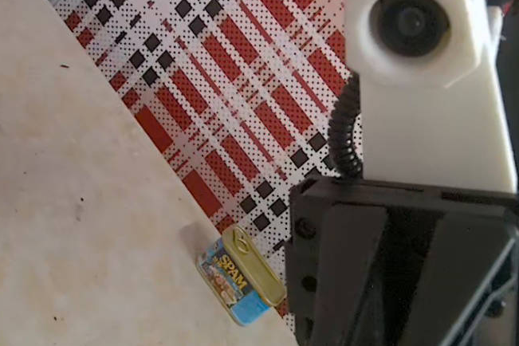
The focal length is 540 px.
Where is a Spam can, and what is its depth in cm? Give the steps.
Pixel: (244, 282)
Opposite edges: (216, 242), (265, 312)
Apparent span = √((265 − 216)² + (312 − 242)²) = 85 px
Physical span ≈ 9.2 cm
Distance = focal length × physical span ÷ apparent span = 540 × 9.2 ÷ 85 = 58.4 cm
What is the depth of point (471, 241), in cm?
14.7
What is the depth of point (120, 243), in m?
0.55
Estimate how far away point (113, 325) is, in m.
0.47
